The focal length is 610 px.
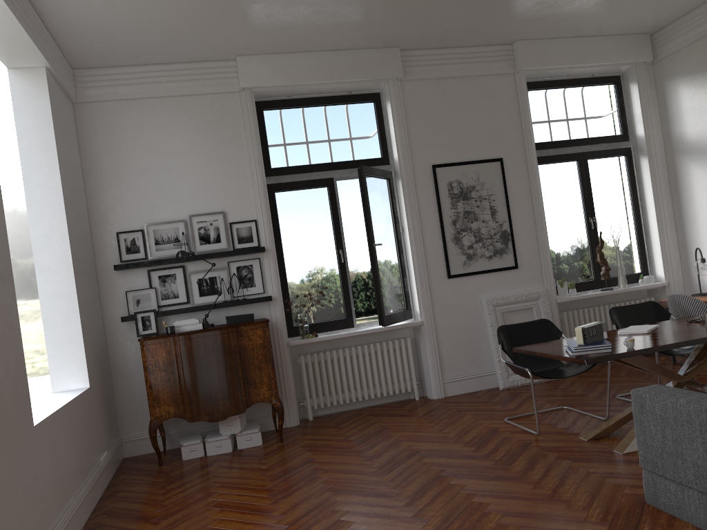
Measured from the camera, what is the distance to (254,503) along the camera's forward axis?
4.35 meters

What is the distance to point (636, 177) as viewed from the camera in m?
7.96

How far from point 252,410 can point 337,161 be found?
2.98 metres

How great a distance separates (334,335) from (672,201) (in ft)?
15.2

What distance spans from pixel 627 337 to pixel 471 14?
363 centimetres

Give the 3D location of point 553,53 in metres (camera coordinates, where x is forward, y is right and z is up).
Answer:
(7.28, 2.38, 2.67)

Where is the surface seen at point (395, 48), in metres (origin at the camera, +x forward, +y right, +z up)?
(6.85, 0.47, 2.57)

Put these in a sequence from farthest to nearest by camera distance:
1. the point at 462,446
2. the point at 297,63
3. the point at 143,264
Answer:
the point at 297,63
the point at 143,264
the point at 462,446

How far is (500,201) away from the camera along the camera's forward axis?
23.7 feet

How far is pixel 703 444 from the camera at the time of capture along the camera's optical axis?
298 cm

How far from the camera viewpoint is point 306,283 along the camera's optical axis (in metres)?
6.98

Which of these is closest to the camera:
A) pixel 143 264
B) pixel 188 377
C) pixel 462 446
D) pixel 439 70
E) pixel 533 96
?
pixel 462 446

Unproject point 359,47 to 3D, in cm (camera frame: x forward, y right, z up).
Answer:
(674, 6, 254)

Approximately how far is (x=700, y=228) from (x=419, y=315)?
359cm

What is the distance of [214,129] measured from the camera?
6.53m

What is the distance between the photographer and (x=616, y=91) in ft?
26.0

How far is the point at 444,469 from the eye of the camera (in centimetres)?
450

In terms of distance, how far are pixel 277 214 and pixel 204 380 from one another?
2130mm

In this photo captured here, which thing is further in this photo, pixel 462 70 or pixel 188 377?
pixel 462 70

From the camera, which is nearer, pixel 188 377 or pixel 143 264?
pixel 188 377

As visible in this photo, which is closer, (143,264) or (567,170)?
(143,264)

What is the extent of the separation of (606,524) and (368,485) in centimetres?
169

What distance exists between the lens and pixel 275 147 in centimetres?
696
